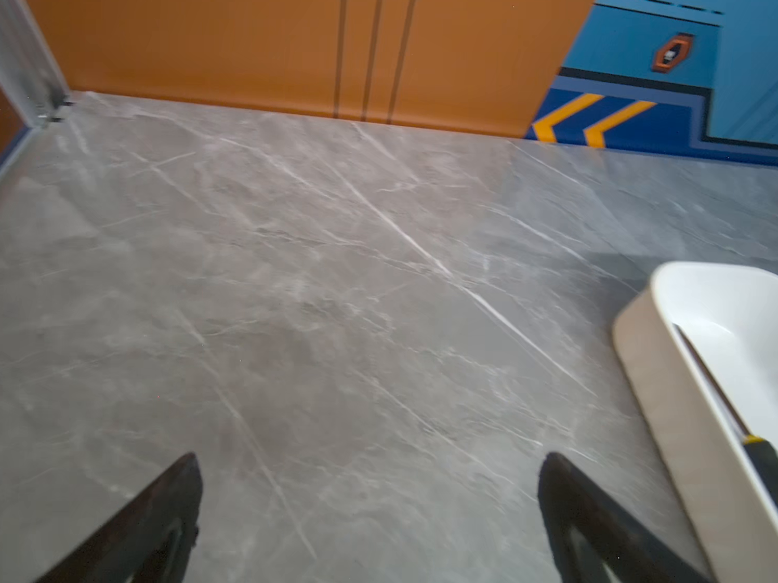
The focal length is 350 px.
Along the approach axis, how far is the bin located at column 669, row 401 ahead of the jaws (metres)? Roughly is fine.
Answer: 0.12 metres along the approach axis.
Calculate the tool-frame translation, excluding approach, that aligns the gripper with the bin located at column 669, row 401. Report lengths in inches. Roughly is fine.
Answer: It's 8 inches right and 4 inches down in the gripper's frame.
